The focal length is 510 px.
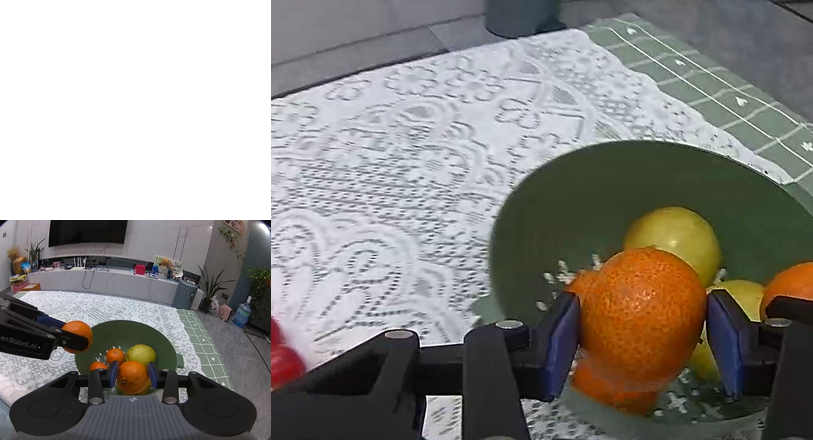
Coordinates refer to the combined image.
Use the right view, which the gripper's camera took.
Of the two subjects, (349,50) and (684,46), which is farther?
(349,50)

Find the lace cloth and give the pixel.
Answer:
[307,170]

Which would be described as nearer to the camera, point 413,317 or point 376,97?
point 413,317

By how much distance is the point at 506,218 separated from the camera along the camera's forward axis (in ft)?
0.88

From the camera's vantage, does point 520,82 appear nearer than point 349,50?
Yes

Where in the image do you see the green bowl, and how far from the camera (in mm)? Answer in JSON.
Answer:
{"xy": [578, 197], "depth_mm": 319}

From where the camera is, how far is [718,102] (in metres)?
0.52

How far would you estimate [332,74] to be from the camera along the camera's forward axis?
53.54 inches

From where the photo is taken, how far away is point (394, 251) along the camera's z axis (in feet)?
1.16

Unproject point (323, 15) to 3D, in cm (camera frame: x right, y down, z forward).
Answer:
(-68.9, -58.7, 134.6)

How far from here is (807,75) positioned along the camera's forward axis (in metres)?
1.51

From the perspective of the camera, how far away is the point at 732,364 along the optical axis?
104mm

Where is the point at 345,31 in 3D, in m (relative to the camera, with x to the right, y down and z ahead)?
(-0.637, -0.560, 1.420)

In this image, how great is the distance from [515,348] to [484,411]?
36 mm

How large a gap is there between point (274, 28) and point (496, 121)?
1211 millimetres

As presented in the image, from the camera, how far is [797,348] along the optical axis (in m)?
0.09

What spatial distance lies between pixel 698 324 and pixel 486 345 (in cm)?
6.8

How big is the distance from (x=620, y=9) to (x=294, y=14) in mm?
1167

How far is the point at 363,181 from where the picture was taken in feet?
1.33
